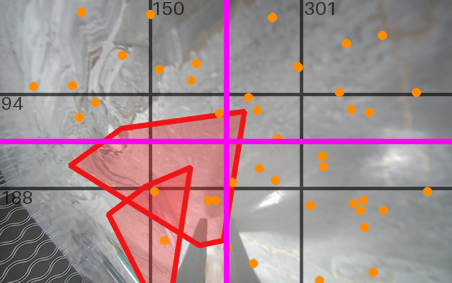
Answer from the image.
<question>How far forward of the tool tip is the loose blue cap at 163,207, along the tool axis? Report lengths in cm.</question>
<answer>I'd say 2.1 centimetres.</answer>
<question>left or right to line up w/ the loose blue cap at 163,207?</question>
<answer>Left, judging by the image.</answer>
